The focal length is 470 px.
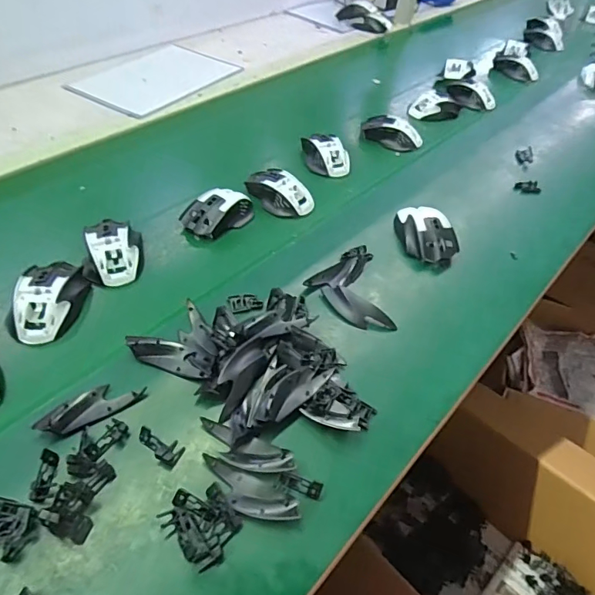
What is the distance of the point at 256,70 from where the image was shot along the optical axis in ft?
3.217

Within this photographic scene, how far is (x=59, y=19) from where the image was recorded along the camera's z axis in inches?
36.63

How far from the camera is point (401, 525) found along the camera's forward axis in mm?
916

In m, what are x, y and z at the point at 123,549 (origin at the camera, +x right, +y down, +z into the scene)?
(-0.146, 0.211, 0.392)

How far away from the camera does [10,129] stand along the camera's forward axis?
0.753 meters

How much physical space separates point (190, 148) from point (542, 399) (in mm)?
1019

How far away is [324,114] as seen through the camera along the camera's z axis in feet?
4.220

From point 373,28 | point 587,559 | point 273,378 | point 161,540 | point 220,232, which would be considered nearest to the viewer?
point 161,540

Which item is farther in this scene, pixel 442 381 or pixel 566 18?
pixel 566 18

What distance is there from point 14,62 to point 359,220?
2.408 ft

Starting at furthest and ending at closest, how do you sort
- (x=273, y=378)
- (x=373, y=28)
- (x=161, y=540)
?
(x=373, y=28), (x=273, y=378), (x=161, y=540)

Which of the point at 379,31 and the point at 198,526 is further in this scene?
the point at 379,31

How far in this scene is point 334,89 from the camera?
125.9 cm

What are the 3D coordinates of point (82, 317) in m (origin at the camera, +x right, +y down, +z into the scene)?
(-0.255, 0.024, 0.552)

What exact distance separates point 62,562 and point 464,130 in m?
0.914

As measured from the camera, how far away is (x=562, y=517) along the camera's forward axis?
0.848 m

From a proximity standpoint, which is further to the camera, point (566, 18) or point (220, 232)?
point (566, 18)

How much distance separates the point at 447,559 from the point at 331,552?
0.594m

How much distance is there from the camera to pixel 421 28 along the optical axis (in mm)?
1336

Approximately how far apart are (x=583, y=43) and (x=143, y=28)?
1.106 metres

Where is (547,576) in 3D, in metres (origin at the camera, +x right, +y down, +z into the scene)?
(0.458, 0.510, 0.856)

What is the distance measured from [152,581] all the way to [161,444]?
0.367ft

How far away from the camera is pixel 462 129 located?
0.910 m
